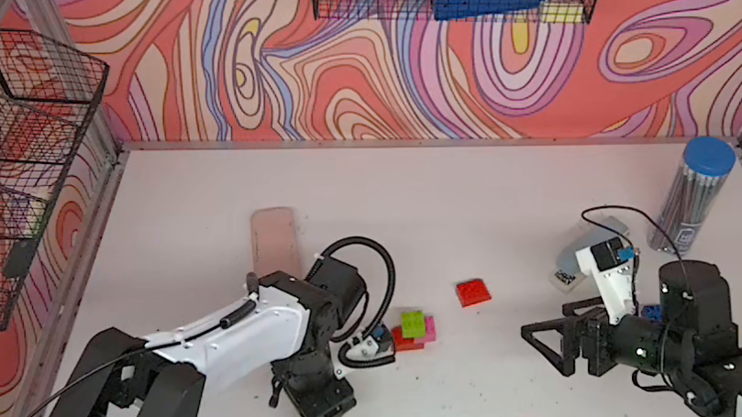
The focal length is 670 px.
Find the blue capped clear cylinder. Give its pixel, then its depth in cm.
(709, 159), 92.9 cm
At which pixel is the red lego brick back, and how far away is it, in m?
(471, 292), 1.004 m
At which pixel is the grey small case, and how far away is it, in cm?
(560, 279), 102.9 cm
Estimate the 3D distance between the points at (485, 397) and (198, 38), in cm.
72.2
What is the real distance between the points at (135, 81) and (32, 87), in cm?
18.4
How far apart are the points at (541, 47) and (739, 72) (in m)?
0.354
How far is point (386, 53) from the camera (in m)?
1.126
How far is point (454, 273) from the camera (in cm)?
106.3
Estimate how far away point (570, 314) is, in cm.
86.2
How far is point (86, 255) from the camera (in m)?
1.104
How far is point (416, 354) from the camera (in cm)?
95.4
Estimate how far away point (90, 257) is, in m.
1.086
